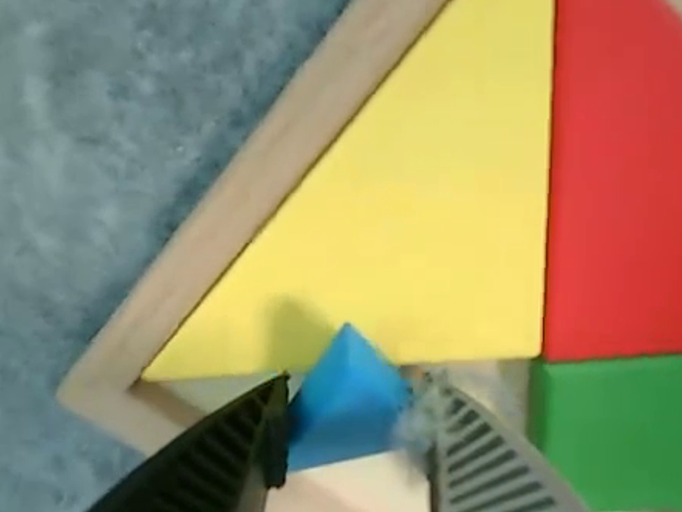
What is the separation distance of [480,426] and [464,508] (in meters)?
0.019

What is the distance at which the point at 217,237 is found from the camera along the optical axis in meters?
0.111

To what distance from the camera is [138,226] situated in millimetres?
120

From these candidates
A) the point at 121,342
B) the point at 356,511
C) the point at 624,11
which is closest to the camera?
the point at 624,11

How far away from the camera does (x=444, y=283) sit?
0.375 feet

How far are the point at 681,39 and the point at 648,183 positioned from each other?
2.0 centimetres

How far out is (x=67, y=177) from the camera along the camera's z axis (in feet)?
0.382

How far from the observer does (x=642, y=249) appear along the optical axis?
0.111 m

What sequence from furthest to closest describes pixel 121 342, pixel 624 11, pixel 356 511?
1. pixel 356 511
2. pixel 121 342
3. pixel 624 11

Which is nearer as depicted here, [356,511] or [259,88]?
[259,88]

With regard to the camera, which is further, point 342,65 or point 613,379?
point 613,379

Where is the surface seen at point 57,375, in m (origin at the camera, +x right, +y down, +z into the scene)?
(-0.055, 0.023, 0.133)

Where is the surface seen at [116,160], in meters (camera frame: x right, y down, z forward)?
(-0.037, -0.016, 0.115)

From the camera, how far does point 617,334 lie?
11.8 centimetres

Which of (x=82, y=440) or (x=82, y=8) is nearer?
(x=82, y=8)

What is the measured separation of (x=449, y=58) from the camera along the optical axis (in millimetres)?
99

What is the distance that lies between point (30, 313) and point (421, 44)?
8.4 centimetres

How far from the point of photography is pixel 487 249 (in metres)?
0.112

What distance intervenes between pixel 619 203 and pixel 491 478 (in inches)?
1.81

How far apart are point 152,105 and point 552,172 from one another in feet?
0.206

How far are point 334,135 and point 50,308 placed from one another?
6.3 cm

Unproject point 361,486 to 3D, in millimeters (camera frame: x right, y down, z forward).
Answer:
(4, 47, 141)

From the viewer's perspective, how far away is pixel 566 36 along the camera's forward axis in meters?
0.098
